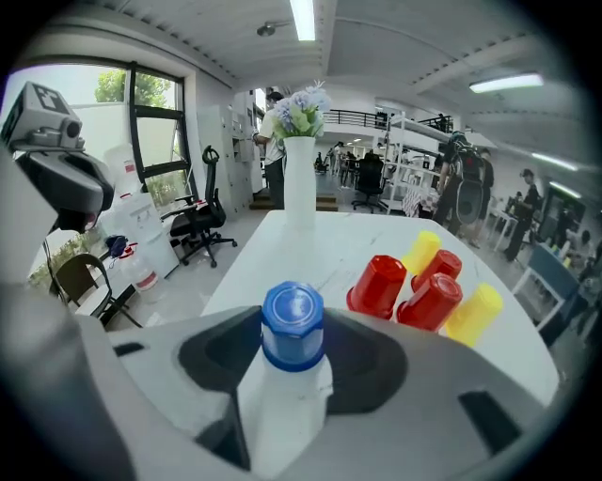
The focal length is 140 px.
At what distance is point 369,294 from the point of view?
15.7cm

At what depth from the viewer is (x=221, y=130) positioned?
1591 mm

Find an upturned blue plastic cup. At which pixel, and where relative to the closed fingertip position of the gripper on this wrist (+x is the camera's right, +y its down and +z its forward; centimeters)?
[293, 324], offset (0.7, 0.7, -1.4)

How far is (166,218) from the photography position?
153.1 centimetres

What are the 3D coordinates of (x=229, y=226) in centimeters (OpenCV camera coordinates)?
(-102.2, -22.1, 217.4)

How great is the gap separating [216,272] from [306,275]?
1345 millimetres

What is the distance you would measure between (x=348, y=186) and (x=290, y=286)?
3848 mm

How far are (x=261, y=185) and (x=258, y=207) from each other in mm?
872

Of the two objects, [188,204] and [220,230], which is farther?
[220,230]

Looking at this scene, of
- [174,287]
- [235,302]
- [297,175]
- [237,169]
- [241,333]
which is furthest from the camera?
[237,169]

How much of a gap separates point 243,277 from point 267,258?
6.7cm

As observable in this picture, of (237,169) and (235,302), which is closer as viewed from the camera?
(235,302)

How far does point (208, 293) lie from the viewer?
1089 mm

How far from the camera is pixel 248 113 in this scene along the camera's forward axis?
2767 mm

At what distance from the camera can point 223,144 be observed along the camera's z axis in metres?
1.71

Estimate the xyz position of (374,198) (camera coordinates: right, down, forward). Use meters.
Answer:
(1.800, -0.930, 2.834)

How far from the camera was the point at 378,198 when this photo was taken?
2.77m

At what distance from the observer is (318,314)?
0.10 meters
